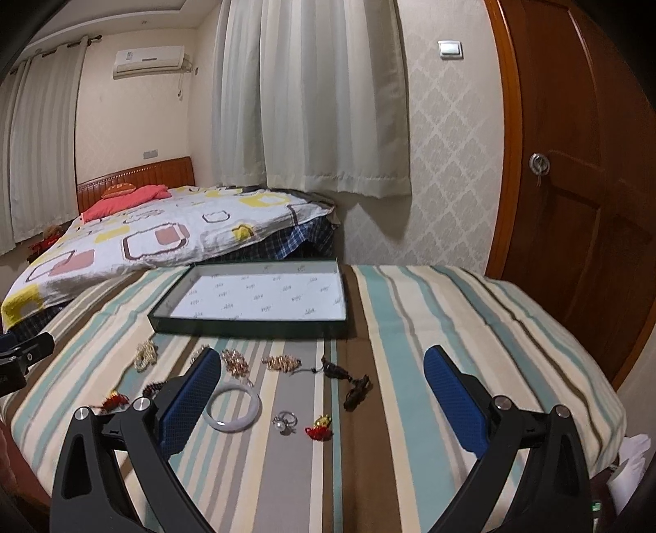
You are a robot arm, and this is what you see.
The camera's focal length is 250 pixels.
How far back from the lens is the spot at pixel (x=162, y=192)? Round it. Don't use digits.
Seventy-four inches

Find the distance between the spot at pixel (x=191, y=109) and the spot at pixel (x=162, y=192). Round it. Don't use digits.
Forty-five inches

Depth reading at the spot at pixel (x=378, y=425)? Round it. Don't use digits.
Nine inches

